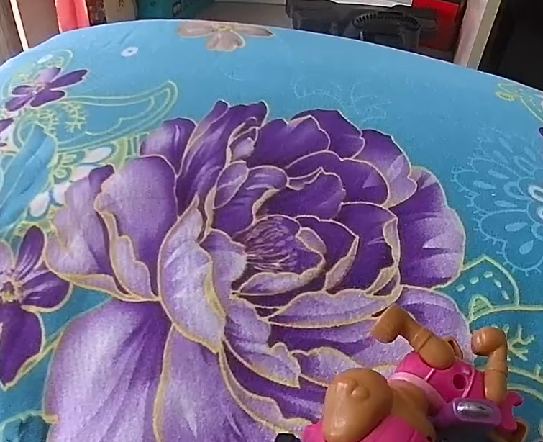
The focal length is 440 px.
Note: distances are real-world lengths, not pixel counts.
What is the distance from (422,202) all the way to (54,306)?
17.2 centimetres

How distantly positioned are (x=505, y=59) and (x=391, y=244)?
1.097 metres

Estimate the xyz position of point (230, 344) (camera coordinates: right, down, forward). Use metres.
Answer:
(-0.016, 0.044, 0.157)

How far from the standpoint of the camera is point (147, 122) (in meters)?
0.253

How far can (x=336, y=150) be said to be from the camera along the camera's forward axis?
0.228 metres

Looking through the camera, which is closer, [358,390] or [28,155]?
[358,390]

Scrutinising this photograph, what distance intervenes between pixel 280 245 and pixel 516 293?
103 millimetres

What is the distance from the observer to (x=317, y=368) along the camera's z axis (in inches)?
5.91

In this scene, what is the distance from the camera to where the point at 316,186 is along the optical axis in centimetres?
21.1

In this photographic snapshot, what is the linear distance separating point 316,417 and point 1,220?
0.187 m

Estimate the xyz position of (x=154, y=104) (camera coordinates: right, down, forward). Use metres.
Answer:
(-0.074, -0.075, 0.266)

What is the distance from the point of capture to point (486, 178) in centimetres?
21.0

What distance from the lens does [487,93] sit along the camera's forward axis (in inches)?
10.45

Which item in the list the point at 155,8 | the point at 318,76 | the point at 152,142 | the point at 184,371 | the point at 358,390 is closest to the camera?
the point at 358,390

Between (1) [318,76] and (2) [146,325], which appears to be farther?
(1) [318,76]

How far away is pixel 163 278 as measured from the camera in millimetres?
178

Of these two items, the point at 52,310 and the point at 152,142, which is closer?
the point at 52,310

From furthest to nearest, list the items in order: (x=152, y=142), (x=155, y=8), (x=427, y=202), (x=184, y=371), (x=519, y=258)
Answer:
(x=155, y=8) → (x=152, y=142) → (x=427, y=202) → (x=519, y=258) → (x=184, y=371)

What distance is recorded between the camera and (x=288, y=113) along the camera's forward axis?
0.251 metres

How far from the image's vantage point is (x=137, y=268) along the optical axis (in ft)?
0.599

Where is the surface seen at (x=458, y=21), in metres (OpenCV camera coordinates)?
(0.504, -0.626, 1.144)

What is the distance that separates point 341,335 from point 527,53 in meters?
1.145

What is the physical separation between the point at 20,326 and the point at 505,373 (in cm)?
19.0
